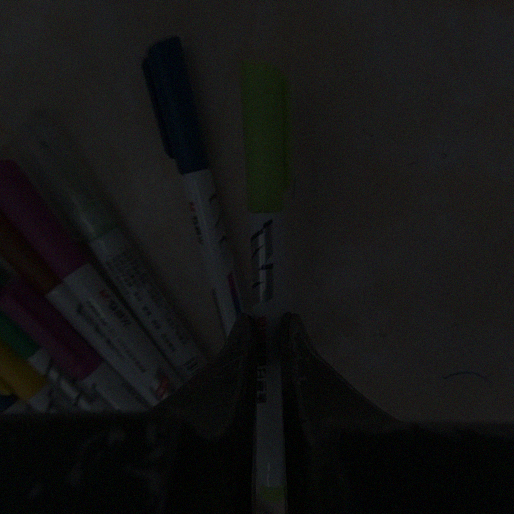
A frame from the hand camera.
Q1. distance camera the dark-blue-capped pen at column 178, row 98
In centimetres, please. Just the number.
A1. 14.6

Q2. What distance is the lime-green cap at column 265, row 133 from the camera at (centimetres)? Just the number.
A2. 13.1

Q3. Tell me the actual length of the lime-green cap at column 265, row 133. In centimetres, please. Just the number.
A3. 4.2

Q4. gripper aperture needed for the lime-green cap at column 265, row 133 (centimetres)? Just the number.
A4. 1.4

